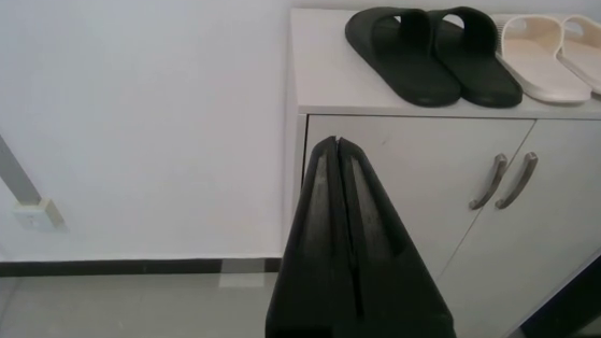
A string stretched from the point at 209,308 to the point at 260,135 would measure 475mm.
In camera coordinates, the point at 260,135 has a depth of 627mm.
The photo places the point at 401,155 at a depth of 341mm.
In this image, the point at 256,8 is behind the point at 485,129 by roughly 160mm.
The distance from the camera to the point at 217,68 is 542mm.
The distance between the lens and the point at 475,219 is 428mm.
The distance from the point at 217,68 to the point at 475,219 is 422mm.
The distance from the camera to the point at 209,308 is 848mm.
